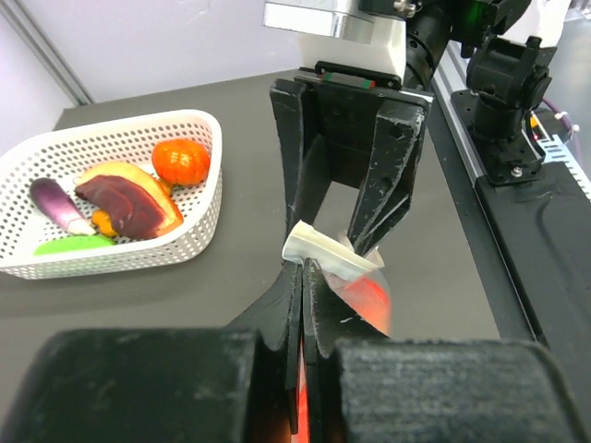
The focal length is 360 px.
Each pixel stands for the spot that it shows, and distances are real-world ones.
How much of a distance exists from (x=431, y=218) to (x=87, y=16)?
71.5 cm

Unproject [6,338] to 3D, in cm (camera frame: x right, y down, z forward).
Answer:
(-38.1, 15.0, 46.2)

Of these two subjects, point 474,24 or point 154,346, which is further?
point 474,24

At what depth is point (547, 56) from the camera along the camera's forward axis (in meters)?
0.400

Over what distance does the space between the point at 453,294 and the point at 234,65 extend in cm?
62.3

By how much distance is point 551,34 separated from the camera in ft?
1.251

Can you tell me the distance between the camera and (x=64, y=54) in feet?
2.383

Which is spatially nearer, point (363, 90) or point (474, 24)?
point (363, 90)

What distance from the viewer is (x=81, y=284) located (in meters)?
0.492

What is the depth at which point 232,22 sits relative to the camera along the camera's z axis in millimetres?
685

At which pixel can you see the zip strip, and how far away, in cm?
(323,252), 15.3 cm

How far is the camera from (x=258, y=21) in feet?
2.248

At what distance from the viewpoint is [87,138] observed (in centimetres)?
56.4

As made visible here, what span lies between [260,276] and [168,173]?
0.669 feet

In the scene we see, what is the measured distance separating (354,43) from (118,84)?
2.518 feet

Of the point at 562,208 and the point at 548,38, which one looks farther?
the point at 562,208

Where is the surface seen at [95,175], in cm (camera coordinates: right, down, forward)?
(-32.0, -7.2, 56.0)

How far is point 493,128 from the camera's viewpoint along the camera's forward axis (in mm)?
487
